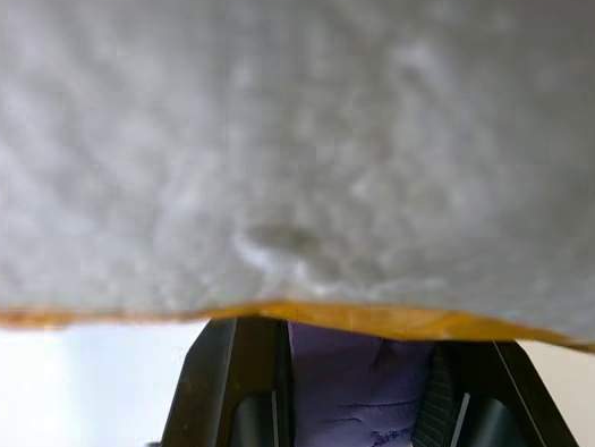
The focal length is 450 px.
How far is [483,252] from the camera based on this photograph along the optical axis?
0.053 metres

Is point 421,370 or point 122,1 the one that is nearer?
point 122,1

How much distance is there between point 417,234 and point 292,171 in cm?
1.6

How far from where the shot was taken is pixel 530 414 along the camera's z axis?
0.059m

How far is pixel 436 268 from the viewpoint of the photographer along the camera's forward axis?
5.5cm

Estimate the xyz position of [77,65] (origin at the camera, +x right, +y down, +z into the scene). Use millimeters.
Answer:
(-21, -15, 42)

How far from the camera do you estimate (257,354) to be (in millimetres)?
63

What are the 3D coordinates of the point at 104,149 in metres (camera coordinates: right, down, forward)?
(-0.020, -0.008, 0.045)

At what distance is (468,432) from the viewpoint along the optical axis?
64 millimetres

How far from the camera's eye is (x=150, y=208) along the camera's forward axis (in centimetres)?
4.9

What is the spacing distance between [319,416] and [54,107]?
0.196 ft

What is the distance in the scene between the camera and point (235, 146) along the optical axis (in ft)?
0.153

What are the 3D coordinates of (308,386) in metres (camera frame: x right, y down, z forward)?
(0.002, 0.026, 0.072)

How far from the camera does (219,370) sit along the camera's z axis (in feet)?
0.200

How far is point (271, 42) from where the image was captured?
42 mm

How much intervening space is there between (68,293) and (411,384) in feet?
0.174

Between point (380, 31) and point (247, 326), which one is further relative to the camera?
point (247, 326)

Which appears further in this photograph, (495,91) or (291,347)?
(291,347)

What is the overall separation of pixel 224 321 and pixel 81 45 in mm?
42

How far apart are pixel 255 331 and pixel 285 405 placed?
1.2cm

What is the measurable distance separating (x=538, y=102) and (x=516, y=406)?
0.040 m
